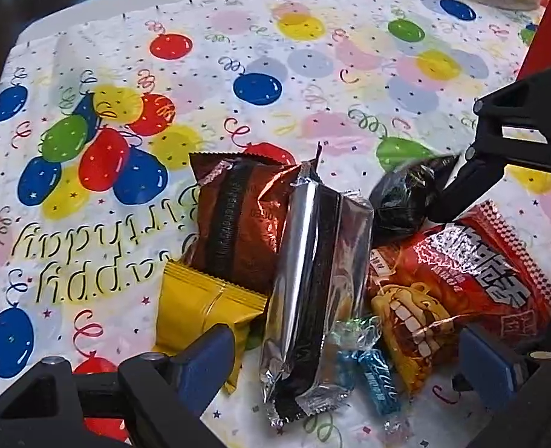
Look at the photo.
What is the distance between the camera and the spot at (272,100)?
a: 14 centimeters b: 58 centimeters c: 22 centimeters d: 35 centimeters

d

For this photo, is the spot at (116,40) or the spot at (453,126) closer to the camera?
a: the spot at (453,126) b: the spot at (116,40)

a

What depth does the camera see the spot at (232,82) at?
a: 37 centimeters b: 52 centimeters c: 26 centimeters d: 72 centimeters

a

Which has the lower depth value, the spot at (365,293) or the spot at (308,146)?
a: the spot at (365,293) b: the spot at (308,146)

a

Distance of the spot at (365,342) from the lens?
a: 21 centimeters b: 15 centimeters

a

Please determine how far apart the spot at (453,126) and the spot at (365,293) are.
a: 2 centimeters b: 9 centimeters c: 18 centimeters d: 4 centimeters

c

